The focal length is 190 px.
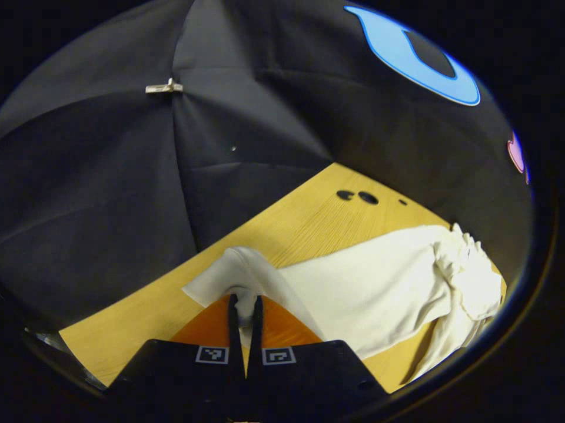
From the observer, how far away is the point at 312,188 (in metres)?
0.393

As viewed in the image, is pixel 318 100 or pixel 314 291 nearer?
pixel 314 291

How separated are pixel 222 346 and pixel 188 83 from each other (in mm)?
570

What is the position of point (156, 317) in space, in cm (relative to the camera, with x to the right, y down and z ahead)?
(-11.5, 11.7, 12.2)

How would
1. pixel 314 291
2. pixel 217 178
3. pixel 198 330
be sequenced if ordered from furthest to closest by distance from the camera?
pixel 217 178 → pixel 314 291 → pixel 198 330

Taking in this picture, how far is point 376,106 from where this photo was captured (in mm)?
328

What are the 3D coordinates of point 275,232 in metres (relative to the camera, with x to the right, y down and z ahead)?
(-0.009, 0.034, 0.263)

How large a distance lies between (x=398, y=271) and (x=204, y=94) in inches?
23.25

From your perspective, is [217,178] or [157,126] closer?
[157,126]

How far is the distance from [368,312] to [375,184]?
1.364 ft

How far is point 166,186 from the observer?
18.13 inches

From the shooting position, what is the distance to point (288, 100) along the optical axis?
0.425 metres

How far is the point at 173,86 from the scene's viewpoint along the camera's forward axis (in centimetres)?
30.7

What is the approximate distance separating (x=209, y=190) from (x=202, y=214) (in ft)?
0.311

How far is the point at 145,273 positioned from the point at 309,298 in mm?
624

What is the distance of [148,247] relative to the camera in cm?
48.3

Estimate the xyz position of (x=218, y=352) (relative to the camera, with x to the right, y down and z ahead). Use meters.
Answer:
(-0.024, 0.071, 0.057)

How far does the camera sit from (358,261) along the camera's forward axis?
8.92 inches

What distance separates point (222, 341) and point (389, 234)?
0.309 metres

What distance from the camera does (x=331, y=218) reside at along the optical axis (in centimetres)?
31.8

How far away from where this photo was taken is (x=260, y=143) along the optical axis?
0.497 meters

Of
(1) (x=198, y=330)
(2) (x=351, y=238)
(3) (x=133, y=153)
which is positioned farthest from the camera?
(3) (x=133, y=153)

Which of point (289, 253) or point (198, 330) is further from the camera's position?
point (289, 253)
